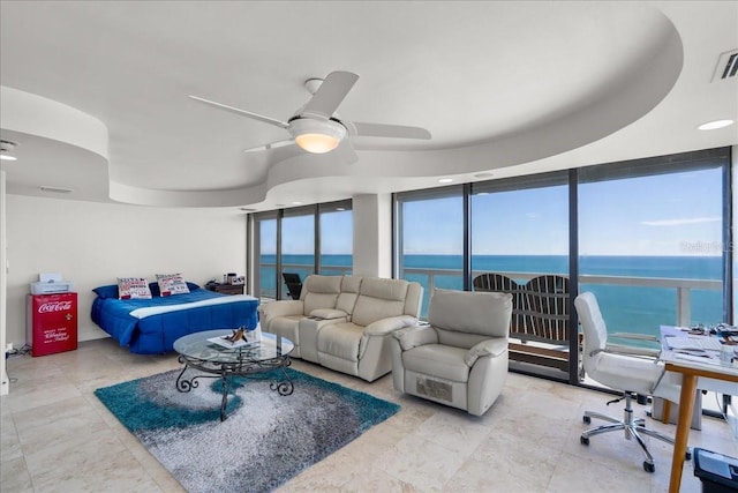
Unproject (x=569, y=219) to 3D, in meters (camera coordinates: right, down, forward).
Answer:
(2.16, -0.29, 3.69)

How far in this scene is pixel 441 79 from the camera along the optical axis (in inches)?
85.6

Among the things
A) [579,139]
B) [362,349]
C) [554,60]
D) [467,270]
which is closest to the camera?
[554,60]

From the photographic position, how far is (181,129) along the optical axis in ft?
10.0

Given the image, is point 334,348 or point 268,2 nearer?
point 268,2

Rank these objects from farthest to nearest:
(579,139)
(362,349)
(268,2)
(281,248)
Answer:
1. (281,248)
2. (362,349)
3. (579,139)
4. (268,2)

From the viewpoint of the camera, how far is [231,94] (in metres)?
2.33

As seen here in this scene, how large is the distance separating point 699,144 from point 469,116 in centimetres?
185

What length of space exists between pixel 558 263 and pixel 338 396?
8.97 feet

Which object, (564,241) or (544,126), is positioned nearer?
(544,126)

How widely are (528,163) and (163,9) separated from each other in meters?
3.00

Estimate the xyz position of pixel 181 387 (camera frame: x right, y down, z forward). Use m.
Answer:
(-1.85, 1.39, 3.37)

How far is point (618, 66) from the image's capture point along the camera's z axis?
6.57 ft

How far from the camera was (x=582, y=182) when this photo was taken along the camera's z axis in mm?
3615

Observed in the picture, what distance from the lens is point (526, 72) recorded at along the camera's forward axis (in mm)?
2086

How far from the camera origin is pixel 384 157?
388 cm

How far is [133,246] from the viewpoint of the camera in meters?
5.97

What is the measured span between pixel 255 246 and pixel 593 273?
20.9 feet

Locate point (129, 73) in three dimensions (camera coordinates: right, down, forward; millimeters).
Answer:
(-1458, -1054, 2080)

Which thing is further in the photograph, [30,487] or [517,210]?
[517,210]

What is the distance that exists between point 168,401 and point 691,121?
461cm

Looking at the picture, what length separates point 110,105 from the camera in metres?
2.53

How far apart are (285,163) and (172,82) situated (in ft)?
6.92
